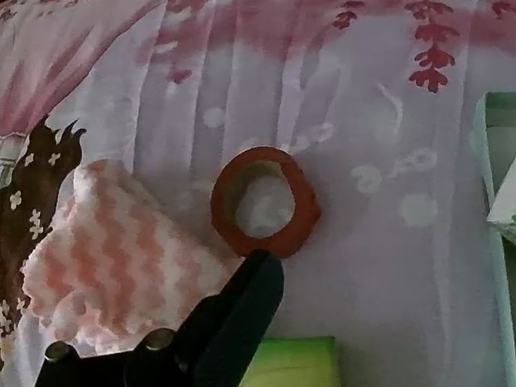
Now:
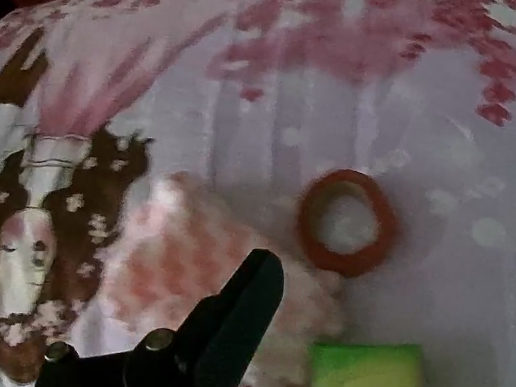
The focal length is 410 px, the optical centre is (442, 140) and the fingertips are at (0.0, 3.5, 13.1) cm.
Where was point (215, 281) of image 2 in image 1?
[127, 272]
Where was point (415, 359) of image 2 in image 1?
[330, 353]
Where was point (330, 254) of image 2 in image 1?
[247, 238]
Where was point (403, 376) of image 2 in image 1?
[317, 371]
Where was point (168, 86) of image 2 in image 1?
[102, 75]
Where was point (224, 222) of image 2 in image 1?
[133, 209]
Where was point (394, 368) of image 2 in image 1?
[307, 362]
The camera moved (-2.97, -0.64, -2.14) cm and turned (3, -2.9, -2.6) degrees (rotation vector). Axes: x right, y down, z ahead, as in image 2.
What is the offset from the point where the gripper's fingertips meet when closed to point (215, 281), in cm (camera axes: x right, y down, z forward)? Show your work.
Match in image 1: (127, 272)
Lens distortion: too large to triangulate
Depth by eye ≈ 15.7 cm
Right of the camera ≈ -10.3 cm
Down from the camera ≈ 6.4 cm
From the fingertips = (right, down, depth) − fingertips = (-10.3, 6.4, 15.7) − (0.0, 3.5, 13.1) = (-10.3, 2.9, 2.6) cm
If I closed now, would that point be between the fingertips? no
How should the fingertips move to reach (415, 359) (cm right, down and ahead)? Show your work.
Match in image 1: (330, 353)
Lens distortion: too large to triangulate
Depth by eye ≈ 16.1 cm
Right of the camera ≈ -1.2 cm
Down from the camera ≈ 9.6 cm
From the fingertips = (right, down, depth) − fingertips = (-1.2, 9.6, 16.1) − (0.0, 3.5, 13.1) = (-1.2, 6.1, 3.0) cm
If I closed now, would that point be between the fingertips? no
